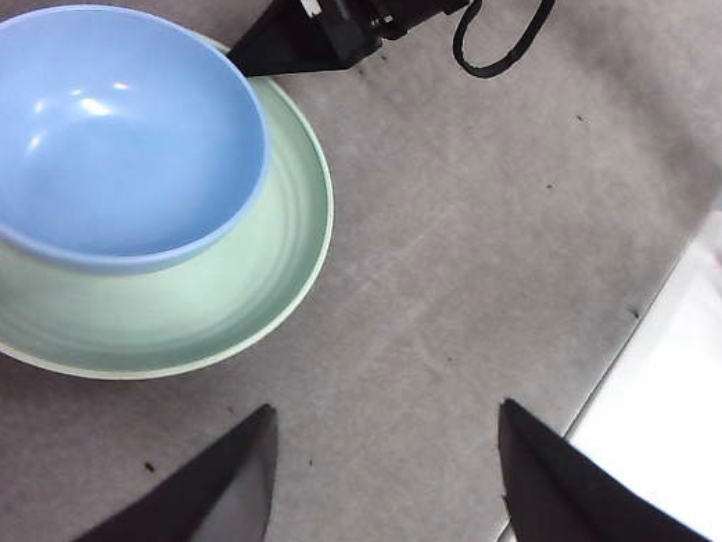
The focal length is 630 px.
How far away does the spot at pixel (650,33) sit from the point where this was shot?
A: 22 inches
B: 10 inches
A
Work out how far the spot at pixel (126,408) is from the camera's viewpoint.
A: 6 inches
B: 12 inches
B
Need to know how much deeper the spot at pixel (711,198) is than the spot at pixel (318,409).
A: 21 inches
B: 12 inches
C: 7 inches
C
